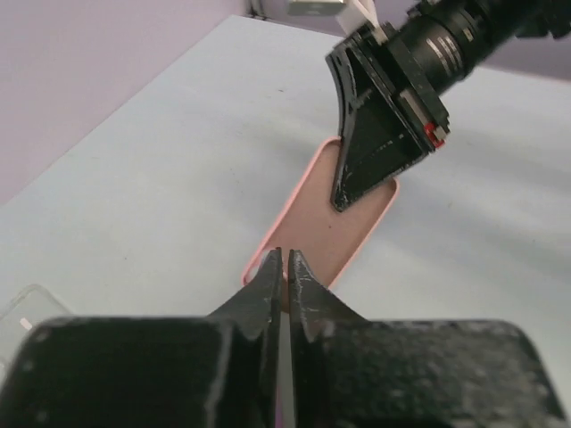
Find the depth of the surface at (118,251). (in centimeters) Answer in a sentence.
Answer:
The surface at (118,251) appears at a camera distance of 42.7cm.
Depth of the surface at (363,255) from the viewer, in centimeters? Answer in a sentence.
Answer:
The scene depth at the surface at (363,255) is 38.1cm.
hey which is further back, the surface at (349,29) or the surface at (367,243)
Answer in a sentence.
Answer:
Of the two, the surface at (349,29) and the surface at (367,243), the farther is the surface at (367,243).
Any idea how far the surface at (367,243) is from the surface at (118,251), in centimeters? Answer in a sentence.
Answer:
The estimated distance from the surface at (118,251) to the surface at (367,243) is 30.0cm.
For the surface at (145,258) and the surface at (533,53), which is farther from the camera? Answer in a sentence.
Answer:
Of the pair the surface at (145,258) and the surface at (533,53), the one farther out is the surface at (533,53).
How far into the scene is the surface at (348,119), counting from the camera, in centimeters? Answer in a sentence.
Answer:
The surface at (348,119) lies at roughly 25.7cm from the camera.
